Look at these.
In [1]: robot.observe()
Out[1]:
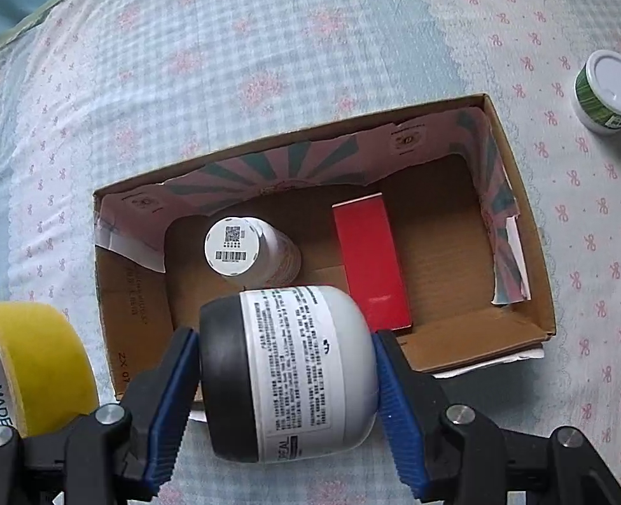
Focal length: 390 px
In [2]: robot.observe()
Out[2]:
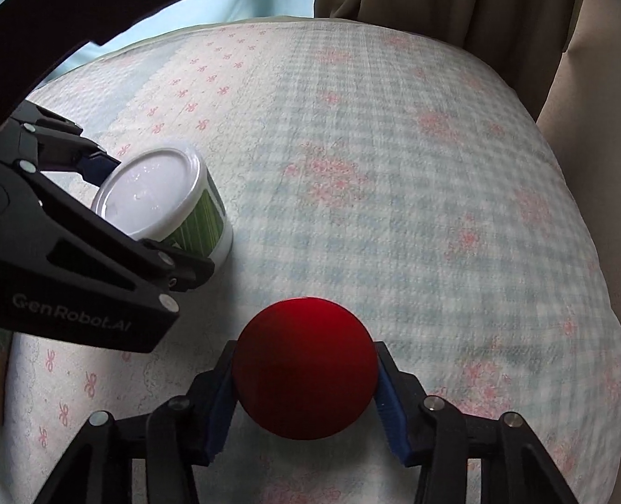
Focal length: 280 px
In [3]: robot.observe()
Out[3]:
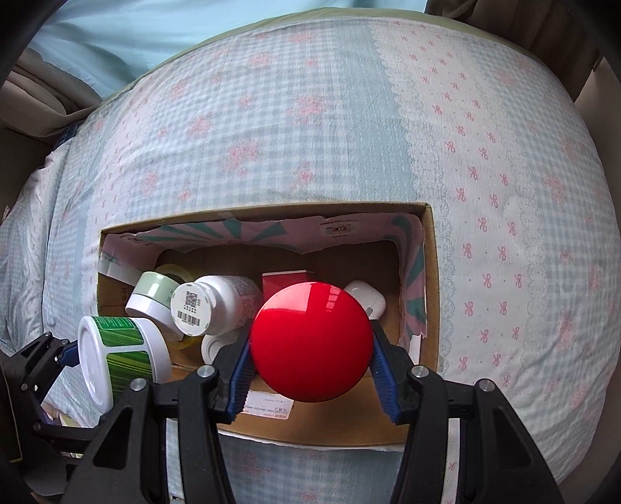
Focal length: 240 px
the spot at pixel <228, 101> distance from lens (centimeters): 25.7
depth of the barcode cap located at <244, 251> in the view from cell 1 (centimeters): 23.6
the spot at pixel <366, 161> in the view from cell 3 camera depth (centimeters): 21.5
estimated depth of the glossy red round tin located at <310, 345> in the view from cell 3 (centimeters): 9.0
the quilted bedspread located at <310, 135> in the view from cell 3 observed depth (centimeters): 22.9
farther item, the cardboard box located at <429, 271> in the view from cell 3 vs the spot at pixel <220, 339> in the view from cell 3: spot at pixel <220, 339> in the view from cell 3
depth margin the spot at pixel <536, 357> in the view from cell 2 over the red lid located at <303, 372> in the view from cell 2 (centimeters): 2.3
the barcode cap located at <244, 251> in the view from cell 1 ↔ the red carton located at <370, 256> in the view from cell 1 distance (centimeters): 9.1
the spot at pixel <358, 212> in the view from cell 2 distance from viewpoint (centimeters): 15.2
